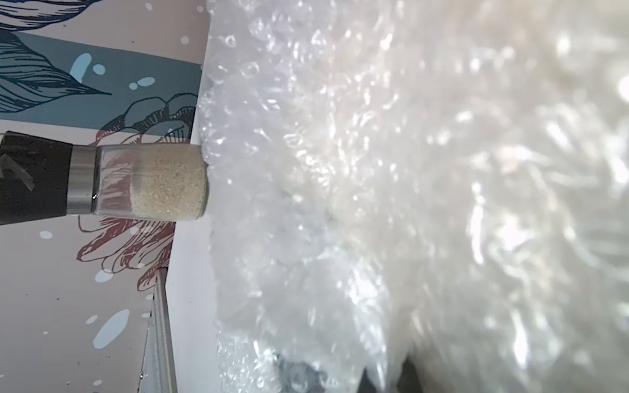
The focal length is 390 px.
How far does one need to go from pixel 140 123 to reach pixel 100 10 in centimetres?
11.5

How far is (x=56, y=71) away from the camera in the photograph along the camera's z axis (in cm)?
42.4

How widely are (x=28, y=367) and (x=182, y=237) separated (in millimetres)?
312

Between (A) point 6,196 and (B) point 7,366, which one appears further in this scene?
(B) point 7,366

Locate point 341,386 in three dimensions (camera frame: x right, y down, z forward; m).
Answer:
(0.009, 0.050, 0.118)

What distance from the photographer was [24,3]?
1.276 ft

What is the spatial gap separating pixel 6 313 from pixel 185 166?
1.139 ft

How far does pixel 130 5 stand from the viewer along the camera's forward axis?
0.411m

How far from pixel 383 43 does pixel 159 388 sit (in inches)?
20.09

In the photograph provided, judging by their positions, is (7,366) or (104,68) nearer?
(104,68)

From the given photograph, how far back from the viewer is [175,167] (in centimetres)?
34.8

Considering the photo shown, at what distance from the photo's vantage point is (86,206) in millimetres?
338

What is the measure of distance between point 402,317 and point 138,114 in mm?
444

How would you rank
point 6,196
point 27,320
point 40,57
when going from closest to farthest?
point 6,196, point 40,57, point 27,320

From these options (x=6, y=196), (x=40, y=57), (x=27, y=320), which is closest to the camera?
(x=6, y=196)

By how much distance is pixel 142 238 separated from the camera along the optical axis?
0.553 metres

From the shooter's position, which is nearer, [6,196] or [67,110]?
[6,196]

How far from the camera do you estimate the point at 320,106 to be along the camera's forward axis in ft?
0.340

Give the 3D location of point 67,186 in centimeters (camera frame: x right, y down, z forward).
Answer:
(-17.4, -0.9, 32.2)

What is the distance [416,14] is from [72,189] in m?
0.320

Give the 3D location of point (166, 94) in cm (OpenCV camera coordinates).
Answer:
(-16.1, -11.0, 46.6)

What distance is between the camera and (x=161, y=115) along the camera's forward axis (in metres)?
0.477

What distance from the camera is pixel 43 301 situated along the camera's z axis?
0.554 metres
